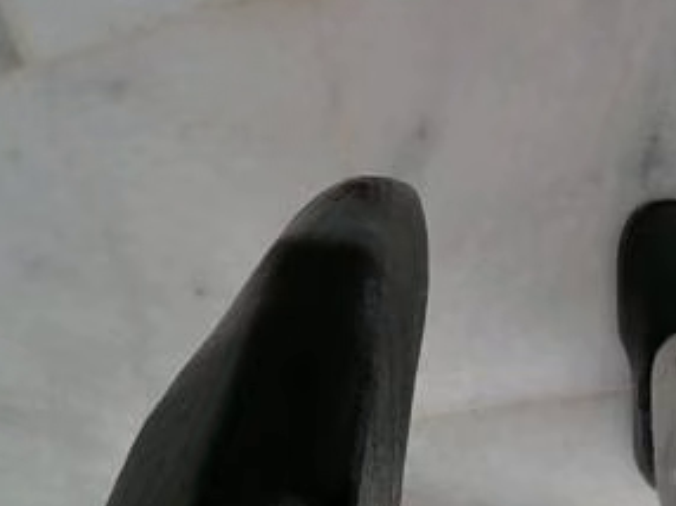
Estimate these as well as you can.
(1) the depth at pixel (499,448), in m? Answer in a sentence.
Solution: Along the camera's viewing axis, pixel (499,448) is 0.685 m out.
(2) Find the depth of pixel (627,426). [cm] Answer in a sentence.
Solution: From the viewpoint of this photo, pixel (627,426) is 66.4 cm away.
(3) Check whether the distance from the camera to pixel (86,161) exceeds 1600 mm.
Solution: no
